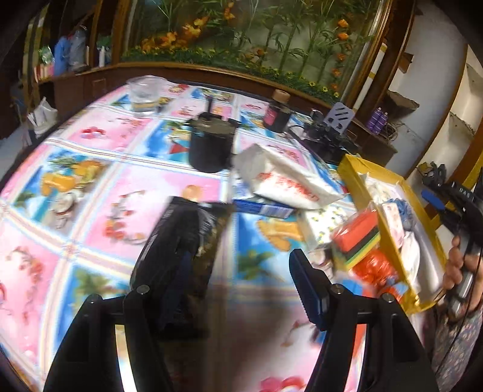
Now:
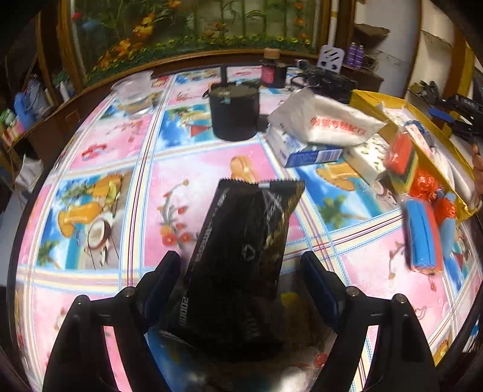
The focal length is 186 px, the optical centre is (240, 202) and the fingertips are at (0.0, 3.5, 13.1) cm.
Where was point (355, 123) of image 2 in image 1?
[310, 188]
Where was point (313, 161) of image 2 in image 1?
[257, 212]
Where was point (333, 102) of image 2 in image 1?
[290, 163]
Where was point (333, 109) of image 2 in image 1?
[288, 169]
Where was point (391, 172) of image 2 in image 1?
[335, 246]
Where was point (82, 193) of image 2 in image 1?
[68, 165]
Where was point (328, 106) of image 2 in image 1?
[283, 165]
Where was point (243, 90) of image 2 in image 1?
[222, 127]
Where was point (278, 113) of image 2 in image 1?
[239, 159]
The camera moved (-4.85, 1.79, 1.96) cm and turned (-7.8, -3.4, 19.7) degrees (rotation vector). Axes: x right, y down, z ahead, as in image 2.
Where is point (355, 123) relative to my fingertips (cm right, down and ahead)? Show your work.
Match in image 1: (310, 188)
Lens distortion: too large to triangulate
Depth by eye ≈ 14.9 cm
Right of the camera ≈ 11.6 cm
Down from the camera ≈ -8.1 cm
Offset = (right, down, depth) - fingertips = (11.6, -8.1, 14.9) - (0.0, 3.5, 13.1) = (11.6, -11.6, 1.8) cm
Between the fingers? no
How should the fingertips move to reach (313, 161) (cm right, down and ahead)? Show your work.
Match in image 1: (257, 212)
Lens distortion: too large to triangulate
Depth by eye ≈ 18.3 cm
Right of the camera ≈ 7.7 cm
Down from the camera ≈ -4.4 cm
Offset = (right, down, depth) - fingertips = (7.7, -4.4, 18.3) - (0.0, 3.5, 13.1) = (7.7, -7.9, 5.2) cm
Between the fingers? no
